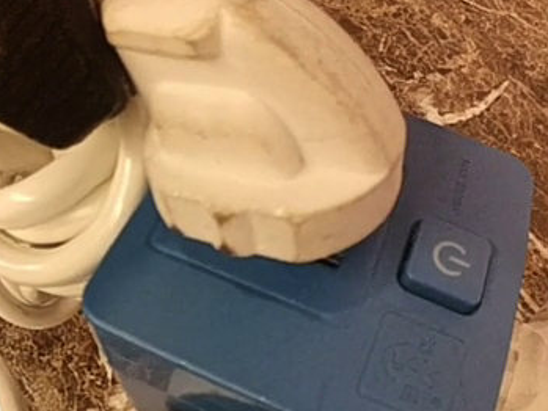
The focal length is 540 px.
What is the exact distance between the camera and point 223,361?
6.6 cm

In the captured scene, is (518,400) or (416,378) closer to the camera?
(416,378)

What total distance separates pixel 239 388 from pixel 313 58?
40mm

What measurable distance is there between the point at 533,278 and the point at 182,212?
17.6 centimetres

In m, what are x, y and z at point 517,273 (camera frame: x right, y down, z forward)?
(0.038, 0.010, 0.078)

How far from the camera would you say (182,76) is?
0.189 ft

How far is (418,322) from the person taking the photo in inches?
2.81

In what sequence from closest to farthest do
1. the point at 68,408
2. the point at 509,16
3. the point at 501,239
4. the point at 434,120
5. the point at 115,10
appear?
the point at 115,10, the point at 501,239, the point at 68,408, the point at 434,120, the point at 509,16

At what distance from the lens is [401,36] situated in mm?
242

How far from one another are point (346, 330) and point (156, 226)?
30mm

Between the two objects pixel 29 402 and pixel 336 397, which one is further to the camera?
pixel 29 402

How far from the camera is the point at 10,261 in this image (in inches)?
3.27

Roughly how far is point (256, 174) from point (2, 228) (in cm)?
4.9

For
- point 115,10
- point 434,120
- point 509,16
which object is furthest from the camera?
point 509,16

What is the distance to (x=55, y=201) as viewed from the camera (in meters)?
0.079

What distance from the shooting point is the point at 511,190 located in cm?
8.7

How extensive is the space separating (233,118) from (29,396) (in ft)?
0.568

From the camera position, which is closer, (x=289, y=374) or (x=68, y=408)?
(x=289, y=374)

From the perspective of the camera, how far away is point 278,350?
6.7 cm

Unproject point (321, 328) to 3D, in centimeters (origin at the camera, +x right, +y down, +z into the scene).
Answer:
(0.6, 1.6, 6.9)

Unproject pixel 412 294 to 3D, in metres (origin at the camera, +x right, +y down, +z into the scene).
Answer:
(0.020, 0.012, 0.074)

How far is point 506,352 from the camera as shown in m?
0.070

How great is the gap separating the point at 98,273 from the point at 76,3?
0.119 ft
